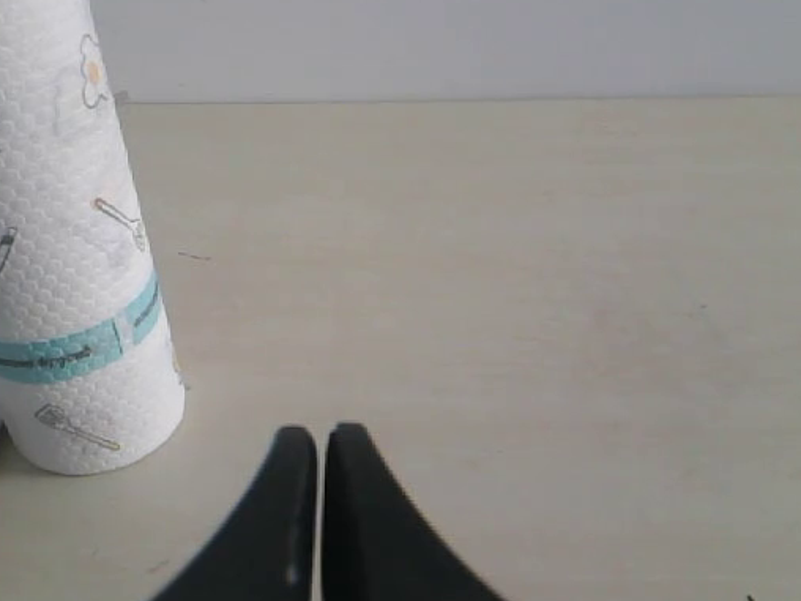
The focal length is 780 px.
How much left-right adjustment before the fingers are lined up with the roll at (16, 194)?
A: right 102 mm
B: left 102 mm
B
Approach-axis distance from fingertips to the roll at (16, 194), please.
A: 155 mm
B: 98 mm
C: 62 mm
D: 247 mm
A
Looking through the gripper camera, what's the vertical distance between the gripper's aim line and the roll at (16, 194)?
Up 5 mm.
